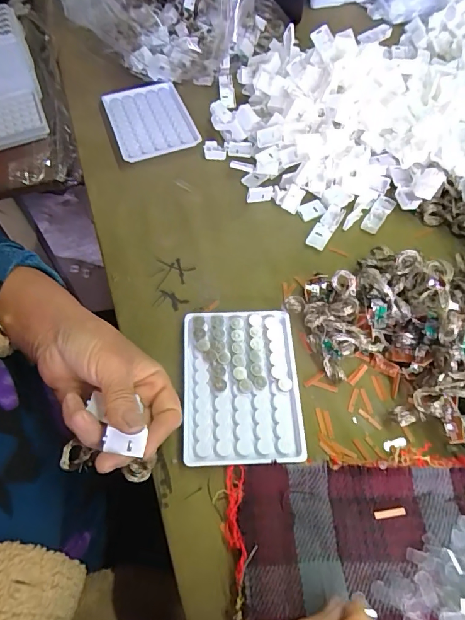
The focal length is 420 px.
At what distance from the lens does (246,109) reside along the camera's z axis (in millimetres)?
483

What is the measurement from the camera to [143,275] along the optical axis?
1.339 feet

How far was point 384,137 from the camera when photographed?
0.449 meters

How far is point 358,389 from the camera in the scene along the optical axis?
35.9cm

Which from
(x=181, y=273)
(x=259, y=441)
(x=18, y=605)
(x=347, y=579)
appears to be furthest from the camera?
(x=181, y=273)

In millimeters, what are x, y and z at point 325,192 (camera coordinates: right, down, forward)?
(99, -126, 446)

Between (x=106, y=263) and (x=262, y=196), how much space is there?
17.9 centimetres

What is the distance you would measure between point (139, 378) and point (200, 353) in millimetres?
65

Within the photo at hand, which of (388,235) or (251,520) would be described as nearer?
(251,520)

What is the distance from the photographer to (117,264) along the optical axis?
411 mm

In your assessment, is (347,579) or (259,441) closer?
(347,579)

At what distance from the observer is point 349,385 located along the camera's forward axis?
358 mm

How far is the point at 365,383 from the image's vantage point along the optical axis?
0.361 metres

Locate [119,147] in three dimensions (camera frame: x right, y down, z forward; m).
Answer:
(-0.132, -0.189, 0.474)

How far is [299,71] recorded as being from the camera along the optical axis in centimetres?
46.2

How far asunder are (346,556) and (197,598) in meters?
0.105

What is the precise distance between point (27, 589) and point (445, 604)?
10.17 inches

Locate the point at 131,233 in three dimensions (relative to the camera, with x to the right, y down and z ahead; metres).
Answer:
(-0.106, -0.081, 0.432)

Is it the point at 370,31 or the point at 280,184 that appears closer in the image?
the point at 280,184

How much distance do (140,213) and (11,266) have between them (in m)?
0.154

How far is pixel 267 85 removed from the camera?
18.35 inches

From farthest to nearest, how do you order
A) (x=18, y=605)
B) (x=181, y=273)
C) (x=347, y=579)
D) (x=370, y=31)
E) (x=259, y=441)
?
(x=370, y=31)
(x=181, y=273)
(x=259, y=441)
(x=347, y=579)
(x=18, y=605)

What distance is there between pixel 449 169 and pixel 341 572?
1.219 feet
